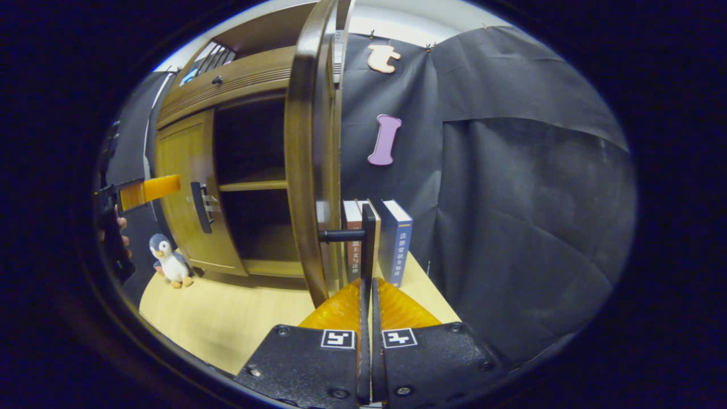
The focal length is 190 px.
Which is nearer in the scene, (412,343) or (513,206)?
(412,343)

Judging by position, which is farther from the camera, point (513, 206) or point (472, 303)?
point (472, 303)

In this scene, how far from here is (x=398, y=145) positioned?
0.947m

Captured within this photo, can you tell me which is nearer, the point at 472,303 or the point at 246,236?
the point at 246,236

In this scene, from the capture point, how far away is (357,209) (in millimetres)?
540

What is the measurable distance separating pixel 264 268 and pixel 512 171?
87.5cm

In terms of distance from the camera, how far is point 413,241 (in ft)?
3.920

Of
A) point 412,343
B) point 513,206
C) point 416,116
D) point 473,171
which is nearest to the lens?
point 412,343

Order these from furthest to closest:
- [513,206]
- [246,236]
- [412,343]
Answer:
1. [246,236]
2. [513,206]
3. [412,343]

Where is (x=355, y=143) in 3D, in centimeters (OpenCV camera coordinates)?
(-4.9, -40.3, 92.8)

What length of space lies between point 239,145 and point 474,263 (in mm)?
1146

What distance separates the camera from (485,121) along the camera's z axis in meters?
0.523

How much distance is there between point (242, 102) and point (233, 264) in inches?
19.13

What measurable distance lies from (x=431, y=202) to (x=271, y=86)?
1.059 metres

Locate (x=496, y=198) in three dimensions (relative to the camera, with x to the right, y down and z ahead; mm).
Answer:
(512, -46, 569)

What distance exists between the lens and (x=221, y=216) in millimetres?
348

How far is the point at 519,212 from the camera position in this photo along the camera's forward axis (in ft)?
1.499

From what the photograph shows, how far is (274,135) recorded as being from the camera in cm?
52.2

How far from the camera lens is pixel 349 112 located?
848 mm

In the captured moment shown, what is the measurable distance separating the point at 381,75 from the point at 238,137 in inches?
32.59

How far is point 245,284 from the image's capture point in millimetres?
496

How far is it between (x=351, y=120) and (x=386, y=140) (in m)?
0.228

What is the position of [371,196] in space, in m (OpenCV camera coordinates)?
(0.043, -0.084, 1.066)
